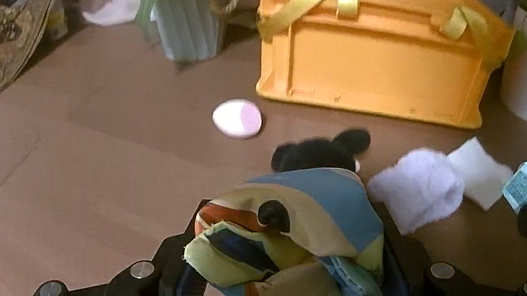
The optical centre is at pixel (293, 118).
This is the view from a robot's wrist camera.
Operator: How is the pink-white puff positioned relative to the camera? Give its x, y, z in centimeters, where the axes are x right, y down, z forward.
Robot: [-5.5, -0.6, 32.6]
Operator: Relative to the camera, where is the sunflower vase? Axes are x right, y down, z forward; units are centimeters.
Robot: [-14.4, -15.6, 42.4]
